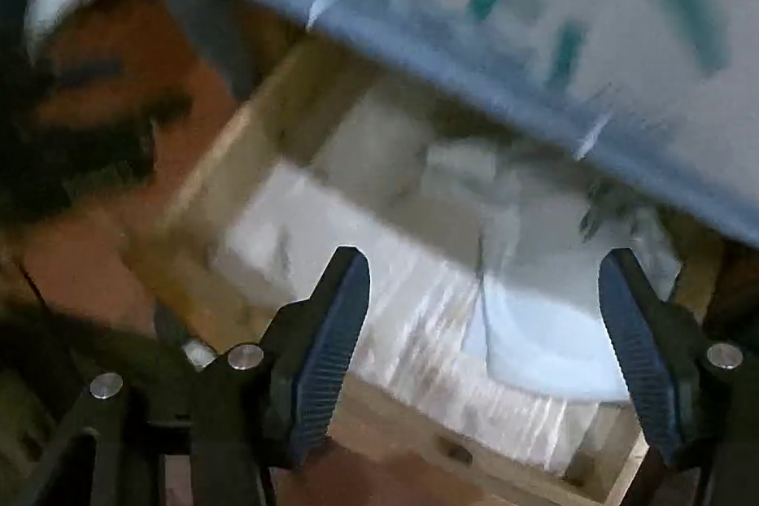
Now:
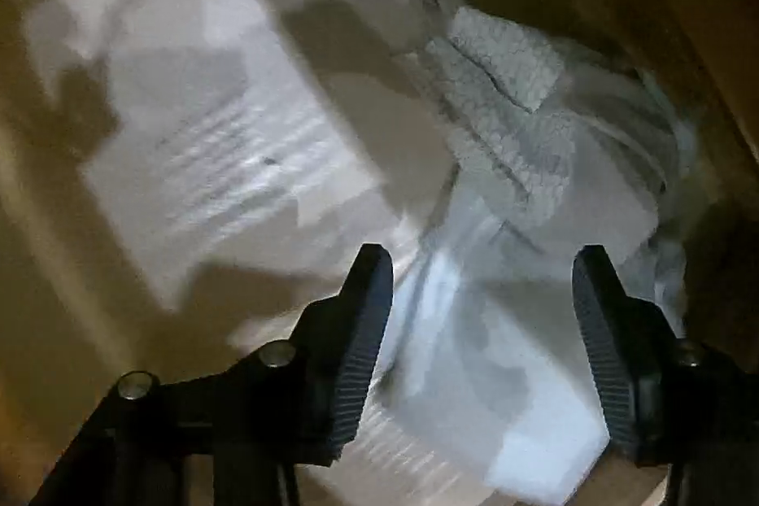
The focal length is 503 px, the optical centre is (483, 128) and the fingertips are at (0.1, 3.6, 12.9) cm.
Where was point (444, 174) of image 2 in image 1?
[476, 236]
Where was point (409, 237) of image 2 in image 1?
[470, 278]
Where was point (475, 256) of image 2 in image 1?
[508, 271]
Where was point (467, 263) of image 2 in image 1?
[507, 277]
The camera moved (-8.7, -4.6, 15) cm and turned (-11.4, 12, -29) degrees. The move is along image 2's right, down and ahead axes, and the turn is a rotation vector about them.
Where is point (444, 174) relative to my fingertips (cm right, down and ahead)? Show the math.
In image 1: (476, 236)
Lens distortion: small
Without the rotation = (476, 236) rotated by (11.4, -12, 29) degrees = (346, 96)
Parallax in x = 346 - 444 = -98 px
Pixels from centre = 346 - 483 = -137 px
Depth = (focal length * move right - pixels from centre * move ahead) / parallax = (503 * (-8.7) - (-137) * 15) / (-98) = (-4376.1 - (-2055)) / (-98) = -2321.1 / (-98) = 23.7 cm
Right of the camera = (x - centre x) * depth / focal length = (444 - 483) * 23.7 / 503 = -1.8 cm
Down from the camera = (y - centre y) * depth / focal length = (174 - 128) * 23.7 / 503 = 2.2 cm
From the fingertips = (right, down, depth) - fingertips = (-1.8, 2.2, 23.7) - (0.1, 3.6, 12.9) = (-1.9, -1.4, 10.8) cm
Is that point where the fingertips would close? no
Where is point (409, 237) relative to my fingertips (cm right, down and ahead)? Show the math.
In image 1: (470, 278)
Lens distortion: small
Without the rotation = (470, 278) rotated by (11.4, -12, 29) degrees = (321, 130)
Parallax in y = 130 - 237 = -107 px
Pixels from centre = 130 - 128 = 2 px
Depth = (focal length * move down - pixels from centre * move ahead) / parallax = (503 * (-4.6) - 2 * 15) / (-107) = (-2313.8 - 30) / (-107) = -2343.8 / (-107) = 21.9 cm
Right of the camera: about -3.3 cm
Down from the camera: about 4.9 cm
From the fingertips = (right, down, depth) - fingertips = (-3.3, 4.9, 21.9) - (0.1, 3.6, 12.9) = (-3.4, 1.3, 9.0) cm
Is that point where the fingertips would close? no
